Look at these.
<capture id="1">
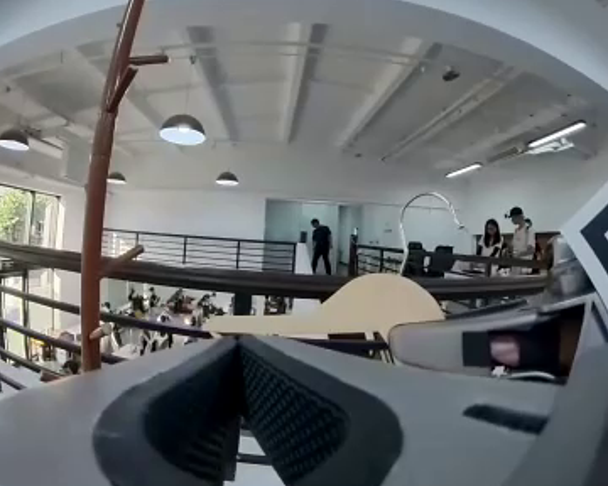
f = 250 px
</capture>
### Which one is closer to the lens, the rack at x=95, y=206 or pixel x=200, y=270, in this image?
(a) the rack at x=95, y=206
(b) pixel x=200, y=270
a

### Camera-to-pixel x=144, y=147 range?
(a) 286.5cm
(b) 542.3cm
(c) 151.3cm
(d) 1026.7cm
b

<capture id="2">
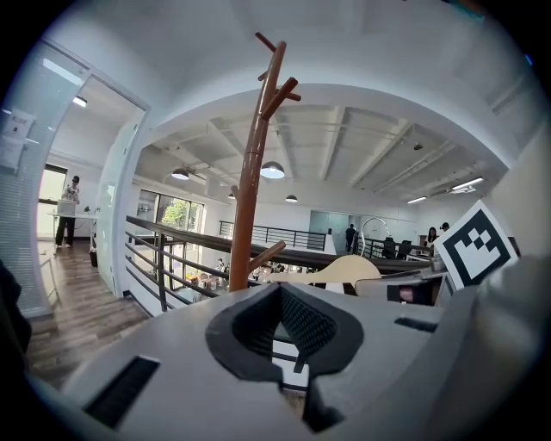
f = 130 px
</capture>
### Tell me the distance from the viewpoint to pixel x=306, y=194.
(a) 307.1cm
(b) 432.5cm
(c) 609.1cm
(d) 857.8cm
c

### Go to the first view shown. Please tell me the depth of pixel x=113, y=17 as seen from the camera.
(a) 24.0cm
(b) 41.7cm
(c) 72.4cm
c

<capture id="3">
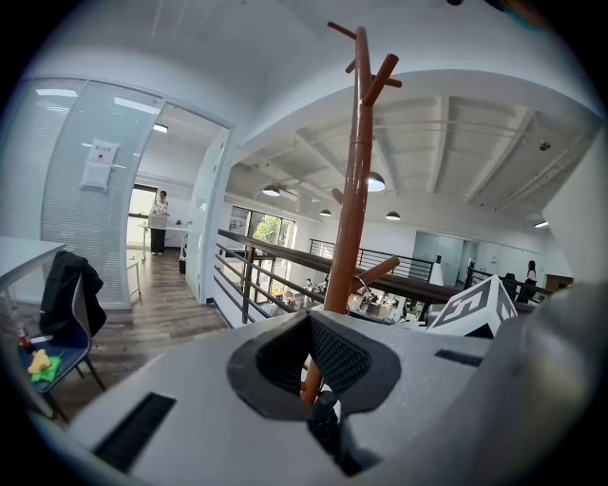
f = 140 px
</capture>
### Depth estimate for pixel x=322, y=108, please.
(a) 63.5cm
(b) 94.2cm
b

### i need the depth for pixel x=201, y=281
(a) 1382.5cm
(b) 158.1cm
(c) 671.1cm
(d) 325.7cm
b

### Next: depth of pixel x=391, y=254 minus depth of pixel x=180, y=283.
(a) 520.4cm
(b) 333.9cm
b

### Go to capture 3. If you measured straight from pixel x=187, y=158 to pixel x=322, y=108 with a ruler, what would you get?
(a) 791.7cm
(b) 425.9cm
b

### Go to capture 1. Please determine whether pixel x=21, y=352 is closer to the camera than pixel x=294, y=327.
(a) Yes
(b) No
b

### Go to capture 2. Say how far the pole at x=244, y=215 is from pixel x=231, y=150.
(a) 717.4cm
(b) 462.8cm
b

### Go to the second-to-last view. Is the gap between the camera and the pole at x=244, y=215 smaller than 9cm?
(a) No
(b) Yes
a

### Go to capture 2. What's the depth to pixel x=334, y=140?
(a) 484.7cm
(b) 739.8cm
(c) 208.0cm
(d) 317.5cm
d

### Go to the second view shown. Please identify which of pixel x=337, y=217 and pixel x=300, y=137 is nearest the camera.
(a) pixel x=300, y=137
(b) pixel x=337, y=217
a

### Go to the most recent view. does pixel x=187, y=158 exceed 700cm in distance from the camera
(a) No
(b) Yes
a

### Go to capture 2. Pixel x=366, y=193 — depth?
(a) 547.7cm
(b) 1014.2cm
a

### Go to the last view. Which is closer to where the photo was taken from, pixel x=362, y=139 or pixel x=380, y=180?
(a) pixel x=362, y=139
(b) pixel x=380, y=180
a

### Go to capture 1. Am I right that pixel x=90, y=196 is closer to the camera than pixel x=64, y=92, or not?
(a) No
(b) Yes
b

